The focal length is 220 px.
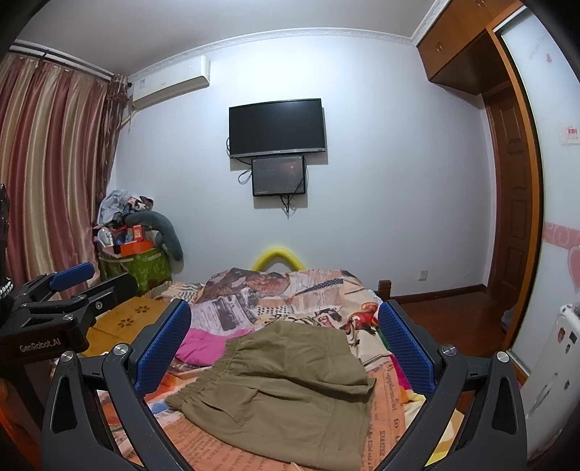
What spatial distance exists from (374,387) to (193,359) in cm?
50.5

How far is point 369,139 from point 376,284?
1.209 meters

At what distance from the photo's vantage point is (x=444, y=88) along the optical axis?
4.419 ft

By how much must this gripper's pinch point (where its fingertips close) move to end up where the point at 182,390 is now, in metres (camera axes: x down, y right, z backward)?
(0.280, -0.214, -0.233)

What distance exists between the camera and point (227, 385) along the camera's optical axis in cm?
38.1

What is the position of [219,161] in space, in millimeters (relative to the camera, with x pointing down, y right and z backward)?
(-649, -521, -1708)

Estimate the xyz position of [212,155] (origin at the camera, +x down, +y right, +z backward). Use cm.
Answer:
(-70.9, -59.2, -170.5)

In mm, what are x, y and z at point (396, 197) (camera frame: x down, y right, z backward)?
(-351, 907, -1619)

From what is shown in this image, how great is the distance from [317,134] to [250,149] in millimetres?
518

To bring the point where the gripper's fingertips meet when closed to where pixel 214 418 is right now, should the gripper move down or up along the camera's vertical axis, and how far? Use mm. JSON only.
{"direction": "down", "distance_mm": 267}

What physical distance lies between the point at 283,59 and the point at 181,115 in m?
1.045

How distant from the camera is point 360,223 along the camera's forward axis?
169.2cm

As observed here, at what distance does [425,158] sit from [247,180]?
1.512 meters

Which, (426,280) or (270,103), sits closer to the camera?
(270,103)

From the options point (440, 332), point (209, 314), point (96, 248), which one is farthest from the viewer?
point (96, 248)

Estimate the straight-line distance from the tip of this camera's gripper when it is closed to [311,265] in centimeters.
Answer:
168.9

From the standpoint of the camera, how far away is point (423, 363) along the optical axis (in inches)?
2.57

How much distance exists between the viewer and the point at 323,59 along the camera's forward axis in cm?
143.9

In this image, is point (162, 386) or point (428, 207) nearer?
point (162, 386)

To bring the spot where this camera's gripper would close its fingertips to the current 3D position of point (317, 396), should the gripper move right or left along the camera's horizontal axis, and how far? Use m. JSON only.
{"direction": "right", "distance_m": 0.069}

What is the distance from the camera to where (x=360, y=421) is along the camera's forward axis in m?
0.307

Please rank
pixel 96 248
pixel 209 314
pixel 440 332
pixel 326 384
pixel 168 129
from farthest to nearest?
pixel 168 129
pixel 96 248
pixel 440 332
pixel 209 314
pixel 326 384

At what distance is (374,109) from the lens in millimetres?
1493

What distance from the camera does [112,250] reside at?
1.433 meters

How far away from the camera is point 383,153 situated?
5.117 ft

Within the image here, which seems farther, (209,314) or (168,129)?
(168,129)

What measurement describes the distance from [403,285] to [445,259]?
491mm
